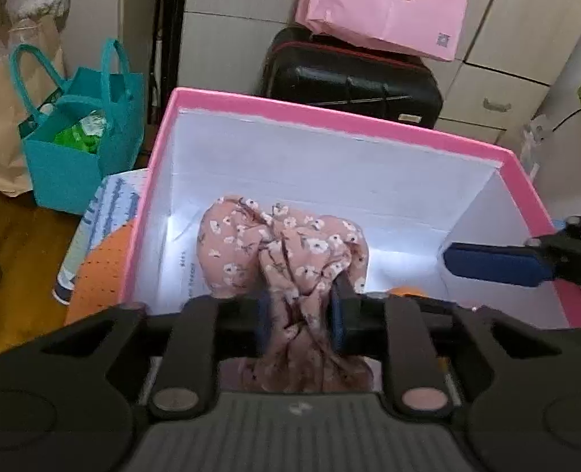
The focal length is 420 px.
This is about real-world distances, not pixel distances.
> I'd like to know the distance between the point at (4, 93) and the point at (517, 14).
47.2 inches
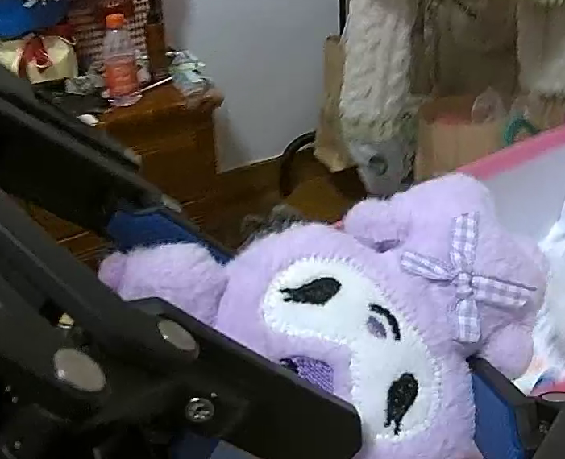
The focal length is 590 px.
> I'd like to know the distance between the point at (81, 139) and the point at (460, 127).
41.3 inches
